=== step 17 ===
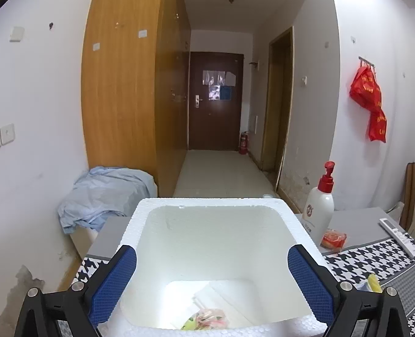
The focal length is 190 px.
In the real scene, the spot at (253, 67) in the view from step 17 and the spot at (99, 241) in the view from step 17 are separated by 3761 mm, point to point.
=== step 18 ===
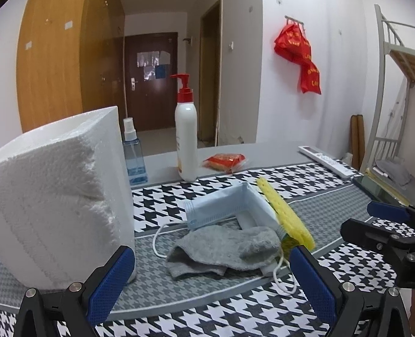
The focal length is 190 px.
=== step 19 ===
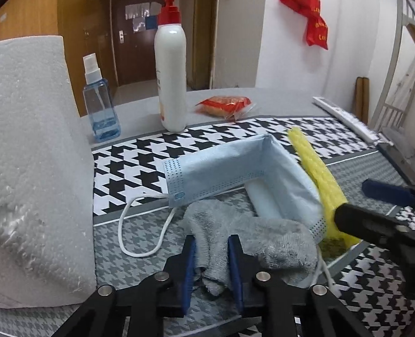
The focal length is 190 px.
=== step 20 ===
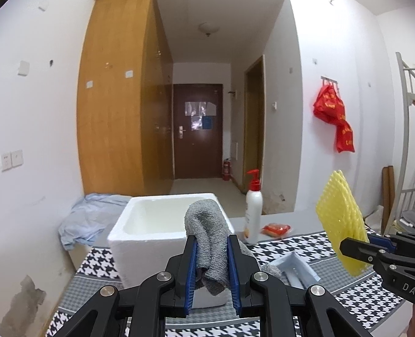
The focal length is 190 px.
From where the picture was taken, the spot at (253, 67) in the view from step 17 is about 3222 mm away.
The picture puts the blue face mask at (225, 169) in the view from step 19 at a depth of 139 mm.
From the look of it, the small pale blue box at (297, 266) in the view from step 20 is 317 mm from the camera.
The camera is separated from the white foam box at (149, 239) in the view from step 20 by 223 mm.
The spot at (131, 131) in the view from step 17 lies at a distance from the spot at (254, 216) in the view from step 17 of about 1210 mm.
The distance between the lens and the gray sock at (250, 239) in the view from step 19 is 116 mm.
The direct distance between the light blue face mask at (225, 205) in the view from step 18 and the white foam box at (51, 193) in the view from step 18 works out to 197 mm.
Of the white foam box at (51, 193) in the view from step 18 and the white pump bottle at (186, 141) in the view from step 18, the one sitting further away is the white pump bottle.
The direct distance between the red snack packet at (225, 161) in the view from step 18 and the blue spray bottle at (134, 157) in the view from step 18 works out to 185 mm.
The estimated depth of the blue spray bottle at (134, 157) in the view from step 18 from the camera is 335 mm.
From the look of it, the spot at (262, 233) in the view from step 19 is 117 mm from the camera.
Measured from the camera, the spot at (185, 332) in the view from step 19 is 83 mm away.
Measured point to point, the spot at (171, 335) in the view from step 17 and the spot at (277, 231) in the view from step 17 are 156 mm apart.
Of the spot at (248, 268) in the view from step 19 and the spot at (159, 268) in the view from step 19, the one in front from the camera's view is the spot at (248, 268) in the view from step 19.
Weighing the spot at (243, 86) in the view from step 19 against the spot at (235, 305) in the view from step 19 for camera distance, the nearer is the spot at (235, 305) in the view from step 19.
